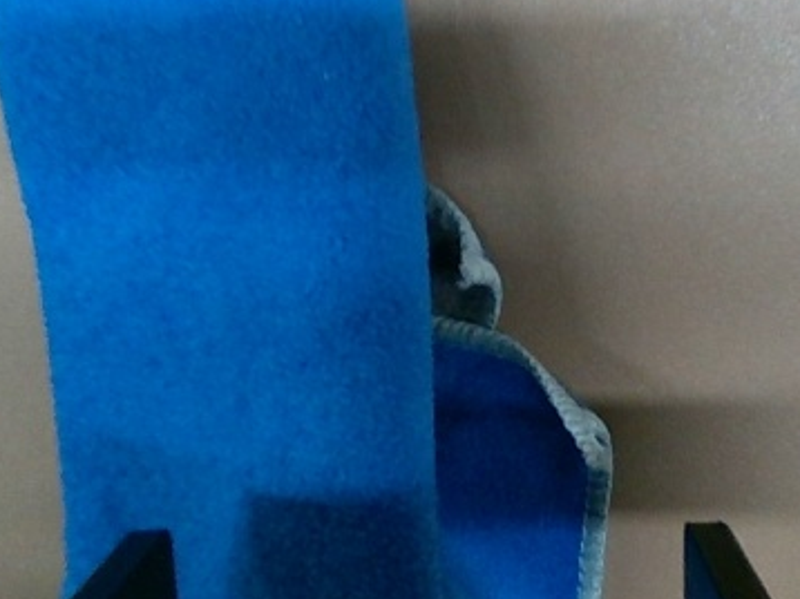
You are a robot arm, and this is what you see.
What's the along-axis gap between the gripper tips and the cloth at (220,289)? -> 1.4 cm ahead.
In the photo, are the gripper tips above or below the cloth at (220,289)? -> The gripper tips appear below the cloth at (220,289) in the photo.
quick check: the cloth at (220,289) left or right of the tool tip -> That's left.
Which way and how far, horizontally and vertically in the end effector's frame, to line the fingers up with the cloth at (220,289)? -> You'd move 4.3 cm to the left and 4.5 cm up.
